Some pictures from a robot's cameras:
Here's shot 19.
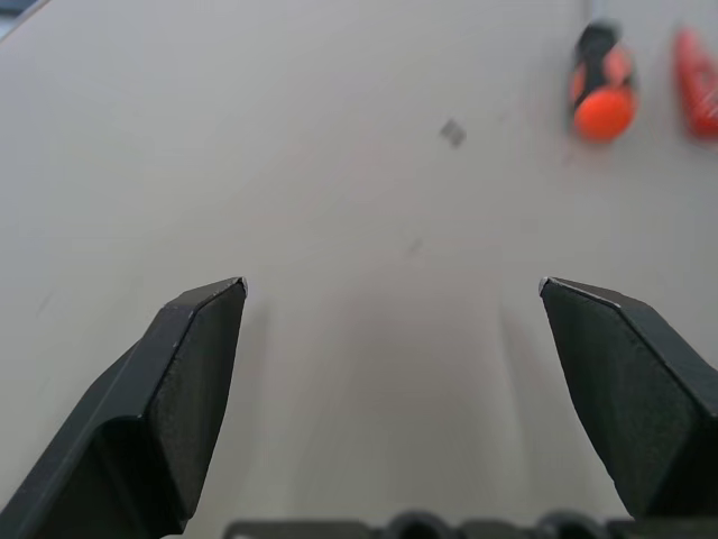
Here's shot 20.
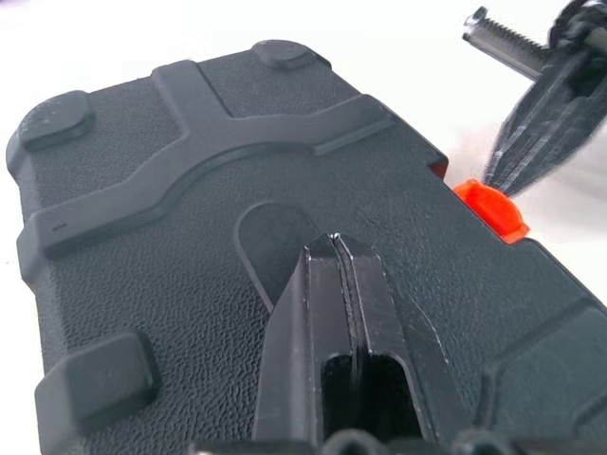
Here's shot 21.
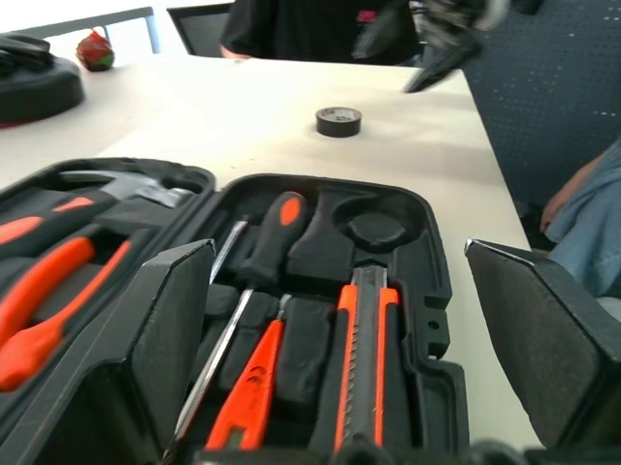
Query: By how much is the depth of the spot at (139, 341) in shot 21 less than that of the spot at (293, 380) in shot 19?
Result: 58 millimetres
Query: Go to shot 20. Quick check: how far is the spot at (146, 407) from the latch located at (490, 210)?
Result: 123 millimetres
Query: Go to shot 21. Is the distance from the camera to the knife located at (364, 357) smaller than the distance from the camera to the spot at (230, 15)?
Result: Yes
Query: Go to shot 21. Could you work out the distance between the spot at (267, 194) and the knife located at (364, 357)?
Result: 154 millimetres
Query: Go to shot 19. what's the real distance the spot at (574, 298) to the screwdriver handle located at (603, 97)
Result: 131 millimetres
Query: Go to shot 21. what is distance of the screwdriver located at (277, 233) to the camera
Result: 228 millimetres
